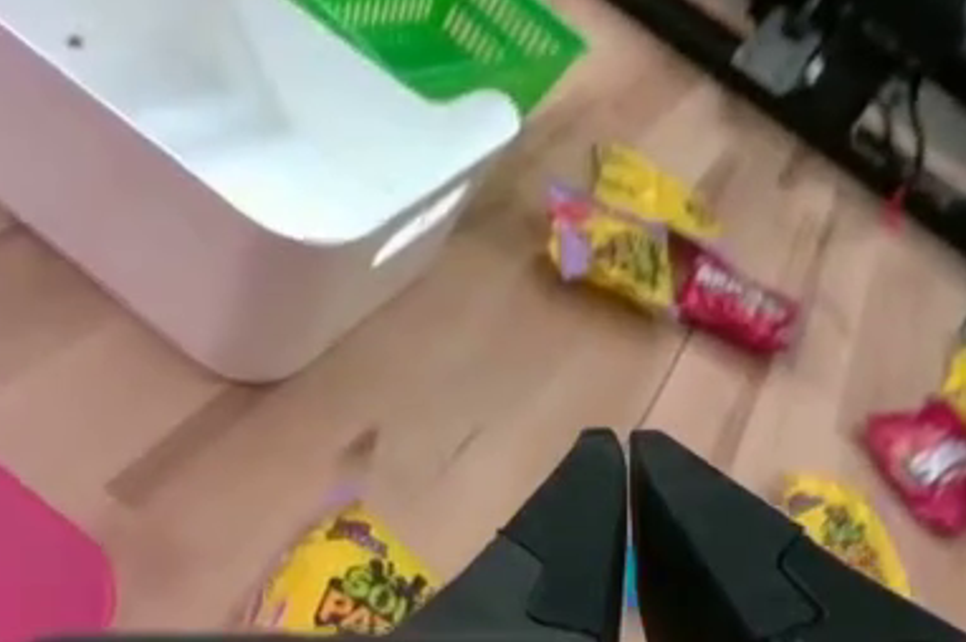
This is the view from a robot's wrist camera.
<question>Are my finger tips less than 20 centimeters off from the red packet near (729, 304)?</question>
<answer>No</answer>
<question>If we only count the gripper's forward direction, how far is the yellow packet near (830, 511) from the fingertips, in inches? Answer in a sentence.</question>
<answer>The along-axis distance from the fingertips to the yellow packet near (830, 511) works out to 8.4 inches.</answer>
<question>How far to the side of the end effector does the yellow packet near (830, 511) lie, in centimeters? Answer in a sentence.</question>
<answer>The lateral move that lines the hand up with the yellow packet near (830, 511) is 11.1 centimeters to the right.</answer>
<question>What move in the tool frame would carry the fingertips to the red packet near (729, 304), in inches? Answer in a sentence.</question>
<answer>In the gripper's own frame, the offset from the fingertips to the red packet near (729, 304) is 3.2 inches to the right, 3.2 inches down and 12.1 inches forward.</answer>
